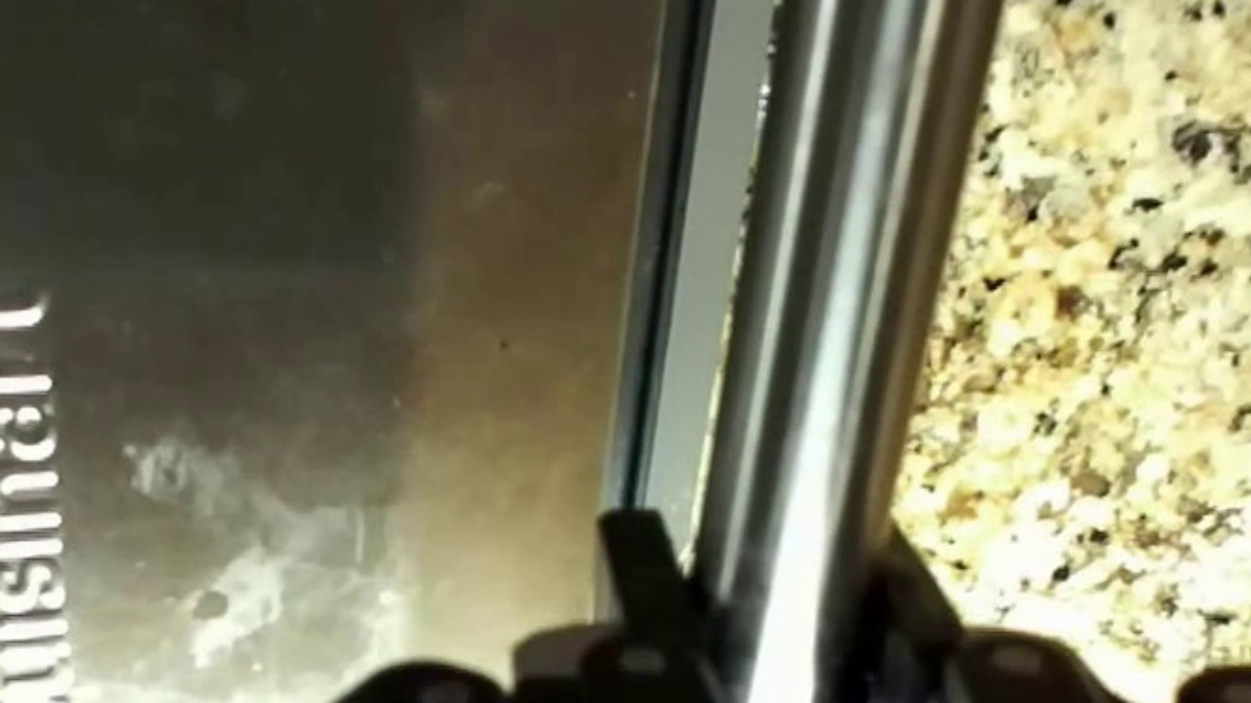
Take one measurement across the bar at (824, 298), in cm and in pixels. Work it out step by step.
True size ≈ 1.9 cm
Opposite edges: (742, 281), (927, 320)
Apparent size = sqrt((927 - 742)^2 + (320 - 281)^2) = 189 px
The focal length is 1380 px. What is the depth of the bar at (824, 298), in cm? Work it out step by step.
Distance = focal length * true size / apparent size = 1380 * 1.9 / 189 = 13.9 cm
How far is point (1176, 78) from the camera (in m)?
0.40
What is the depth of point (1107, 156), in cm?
40.5
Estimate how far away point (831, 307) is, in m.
0.14
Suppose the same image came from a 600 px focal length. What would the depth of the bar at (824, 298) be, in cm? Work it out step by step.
Distance = focal length * true size / apparent size = 600 * 1.9 / 189 = 6.0 cm
